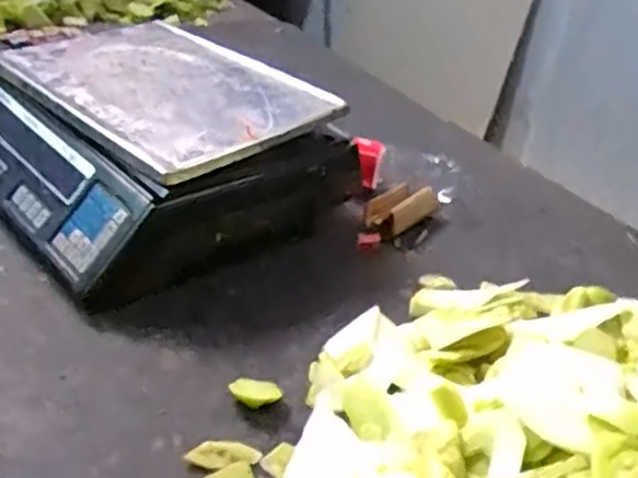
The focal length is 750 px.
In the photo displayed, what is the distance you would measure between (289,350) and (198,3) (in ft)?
3.158

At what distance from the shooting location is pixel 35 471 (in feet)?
1.636

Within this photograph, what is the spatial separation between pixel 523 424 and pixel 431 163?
490 mm

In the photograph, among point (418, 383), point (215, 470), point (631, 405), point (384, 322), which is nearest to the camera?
point (631, 405)

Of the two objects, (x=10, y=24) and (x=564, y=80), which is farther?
(x=564, y=80)

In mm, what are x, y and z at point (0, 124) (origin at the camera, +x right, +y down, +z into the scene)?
(-337, -122, 782)

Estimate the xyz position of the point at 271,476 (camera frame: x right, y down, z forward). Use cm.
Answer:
(-3.2, 16.2, 51.6)

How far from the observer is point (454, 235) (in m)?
0.870

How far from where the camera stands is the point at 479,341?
0.586m

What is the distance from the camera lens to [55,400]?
55.7cm

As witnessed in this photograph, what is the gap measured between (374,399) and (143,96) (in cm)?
39.4

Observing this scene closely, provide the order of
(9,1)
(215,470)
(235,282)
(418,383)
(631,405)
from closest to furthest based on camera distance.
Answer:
(631,405), (215,470), (418,383), (235,282), (9,1)

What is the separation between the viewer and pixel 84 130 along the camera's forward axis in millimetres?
694

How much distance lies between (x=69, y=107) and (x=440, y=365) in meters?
0.436

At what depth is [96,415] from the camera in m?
0.549

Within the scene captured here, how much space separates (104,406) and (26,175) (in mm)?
283

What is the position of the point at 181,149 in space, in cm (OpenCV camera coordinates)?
(-12.5, -8.1, 67.6)

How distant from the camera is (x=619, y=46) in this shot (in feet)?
5.172

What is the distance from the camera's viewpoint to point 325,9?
265.0 cm

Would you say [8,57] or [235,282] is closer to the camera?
[235,282]

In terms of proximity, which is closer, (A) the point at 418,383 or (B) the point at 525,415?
(B) the point at 525,415

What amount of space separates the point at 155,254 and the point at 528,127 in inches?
51.96

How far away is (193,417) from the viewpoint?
549 millimetres
